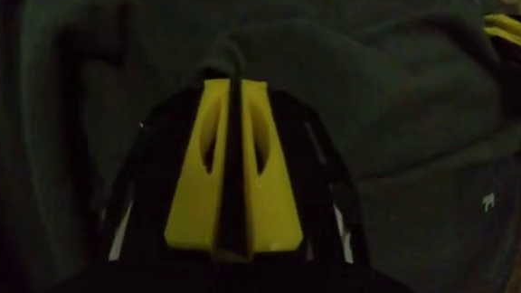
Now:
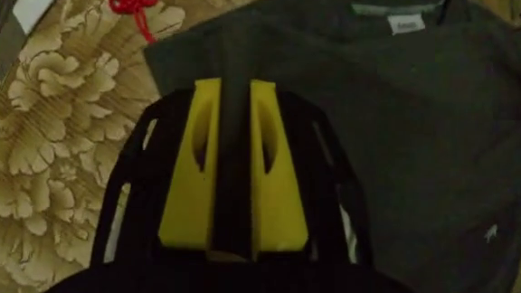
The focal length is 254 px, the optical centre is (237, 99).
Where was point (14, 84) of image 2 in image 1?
out of view
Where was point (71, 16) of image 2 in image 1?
out of view
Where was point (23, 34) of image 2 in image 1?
out of view
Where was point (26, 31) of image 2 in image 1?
out of view
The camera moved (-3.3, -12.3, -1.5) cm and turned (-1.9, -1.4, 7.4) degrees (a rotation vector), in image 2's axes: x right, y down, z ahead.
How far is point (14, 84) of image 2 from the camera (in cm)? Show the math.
In image 1: out of view, so can't triangulate
Depth by eye ≈ 20.6 cm
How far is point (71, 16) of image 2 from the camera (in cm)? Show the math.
In image 1: out of view, so can't triangulate
Depth by eye ≈ 22.1 cm
